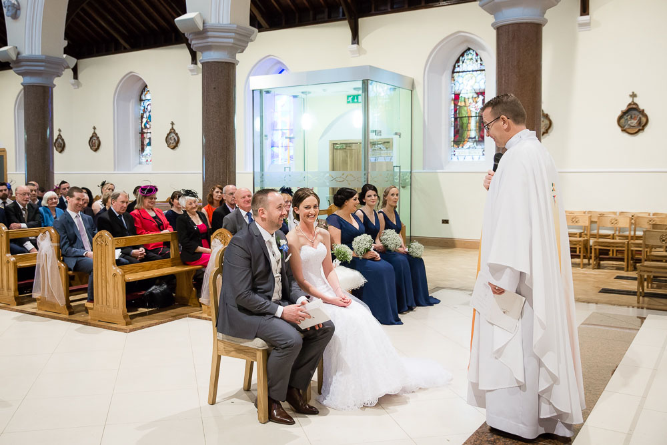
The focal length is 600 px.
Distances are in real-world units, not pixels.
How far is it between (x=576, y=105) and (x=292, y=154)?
5.27m

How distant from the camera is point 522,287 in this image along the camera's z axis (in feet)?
10.3

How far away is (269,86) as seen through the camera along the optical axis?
10.7 metres

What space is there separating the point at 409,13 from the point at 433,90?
1.67 metres

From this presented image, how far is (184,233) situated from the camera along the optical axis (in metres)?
6.59

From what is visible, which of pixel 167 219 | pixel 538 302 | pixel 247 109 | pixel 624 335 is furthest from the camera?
pixel 247 109

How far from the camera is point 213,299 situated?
3713mm

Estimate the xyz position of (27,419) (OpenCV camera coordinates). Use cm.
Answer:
(-184, 118, 358)

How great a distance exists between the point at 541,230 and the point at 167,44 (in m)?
14.0

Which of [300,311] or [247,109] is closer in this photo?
[300,311]

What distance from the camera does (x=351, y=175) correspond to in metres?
10.5

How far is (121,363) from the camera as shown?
15.4 feet

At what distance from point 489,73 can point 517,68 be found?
21.3 feet

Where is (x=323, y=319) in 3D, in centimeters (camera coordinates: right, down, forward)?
(-6, 58, 355)

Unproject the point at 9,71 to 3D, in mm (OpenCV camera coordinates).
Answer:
(-9964, -4629, 18328)

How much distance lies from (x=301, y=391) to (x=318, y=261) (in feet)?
3.05

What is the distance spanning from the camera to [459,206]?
12.2 metres

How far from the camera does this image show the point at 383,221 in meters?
6.95

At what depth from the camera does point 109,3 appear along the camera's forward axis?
1483cm

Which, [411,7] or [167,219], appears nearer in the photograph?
[167,219]

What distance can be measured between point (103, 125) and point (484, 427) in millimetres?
15697

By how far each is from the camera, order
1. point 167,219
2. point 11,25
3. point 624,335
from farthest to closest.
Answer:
point 11,25, point 167,219, point 624,335

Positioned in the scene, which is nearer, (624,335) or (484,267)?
(484,267)
